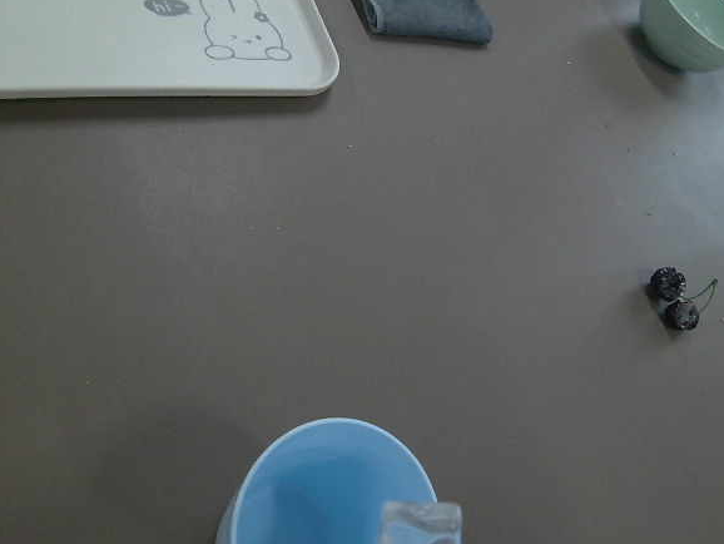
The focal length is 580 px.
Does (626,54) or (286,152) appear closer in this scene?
(286,152)

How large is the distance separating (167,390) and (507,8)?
18.68 inches

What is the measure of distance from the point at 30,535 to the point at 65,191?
6.37 inches

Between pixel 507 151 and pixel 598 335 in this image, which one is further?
pixel 507 151

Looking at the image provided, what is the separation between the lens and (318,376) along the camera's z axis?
12.15 inches

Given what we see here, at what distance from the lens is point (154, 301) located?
292mm

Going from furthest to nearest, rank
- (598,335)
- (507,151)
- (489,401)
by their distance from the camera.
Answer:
(507,151), (598,335), (489,401)

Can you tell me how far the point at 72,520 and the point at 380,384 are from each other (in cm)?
15.7

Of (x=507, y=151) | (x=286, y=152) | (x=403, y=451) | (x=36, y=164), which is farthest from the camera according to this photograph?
(x=507, y=151)

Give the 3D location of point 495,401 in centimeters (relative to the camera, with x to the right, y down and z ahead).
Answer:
(8.0, 7.8, 34.6)

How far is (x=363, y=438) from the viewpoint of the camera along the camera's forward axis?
219 millimetres

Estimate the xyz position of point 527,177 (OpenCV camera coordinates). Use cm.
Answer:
(13.0, -7.4, 45.3)

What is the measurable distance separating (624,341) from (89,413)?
34.5 centimetres

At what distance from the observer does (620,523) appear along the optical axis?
342mm

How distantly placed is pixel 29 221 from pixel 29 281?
32mm

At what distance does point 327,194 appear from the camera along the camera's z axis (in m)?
0.366

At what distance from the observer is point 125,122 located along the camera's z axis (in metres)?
0.332

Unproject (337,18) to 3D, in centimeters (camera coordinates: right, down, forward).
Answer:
(-1.9, -19.3, 44.7)

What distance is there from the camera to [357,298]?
0.340 meters

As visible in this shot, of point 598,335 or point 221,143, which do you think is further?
point 598,335

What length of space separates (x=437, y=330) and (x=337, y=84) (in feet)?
0.622

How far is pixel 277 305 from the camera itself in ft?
1.042

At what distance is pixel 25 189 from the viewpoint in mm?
292
